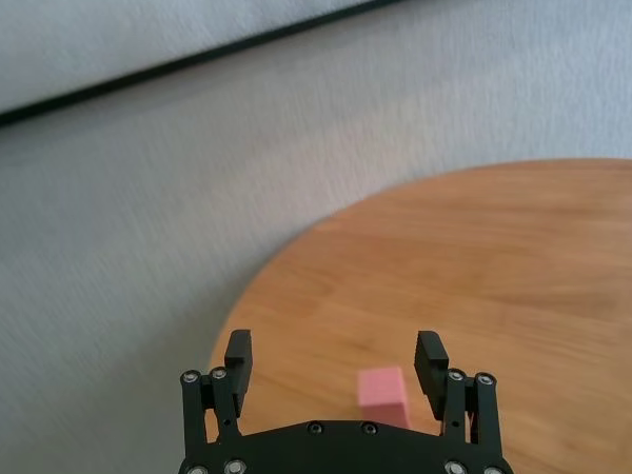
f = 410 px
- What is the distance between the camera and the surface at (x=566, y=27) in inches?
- 26.5 inches
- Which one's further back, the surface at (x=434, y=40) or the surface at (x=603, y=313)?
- the surface at (x=434, y=40)
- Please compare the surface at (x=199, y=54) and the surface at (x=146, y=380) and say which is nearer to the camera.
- the surface at (x=199, y=54)
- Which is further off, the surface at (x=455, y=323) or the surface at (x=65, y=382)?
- the surface at (x=65, y=382)
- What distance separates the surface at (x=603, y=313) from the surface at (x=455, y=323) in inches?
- 4.4 inches
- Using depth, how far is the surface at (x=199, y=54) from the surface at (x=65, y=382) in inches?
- 16.6 inches
